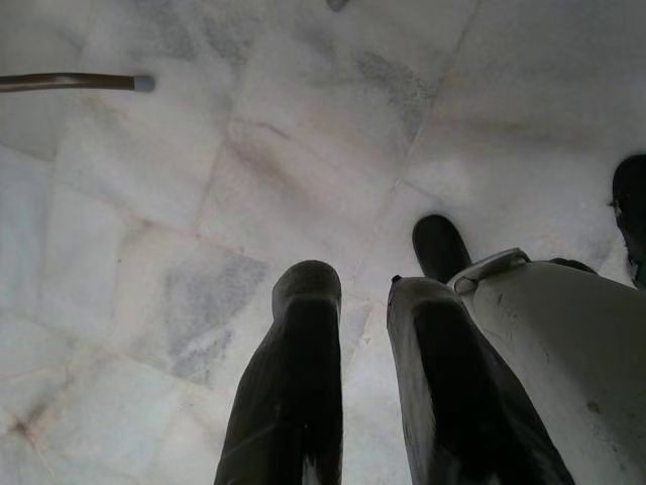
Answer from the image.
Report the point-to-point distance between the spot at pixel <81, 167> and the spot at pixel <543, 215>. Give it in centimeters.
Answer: 76.7
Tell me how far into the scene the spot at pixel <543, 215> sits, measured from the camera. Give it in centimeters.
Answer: 61.2
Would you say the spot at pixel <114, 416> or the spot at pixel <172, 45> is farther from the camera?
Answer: spot at pixel <114, 416>
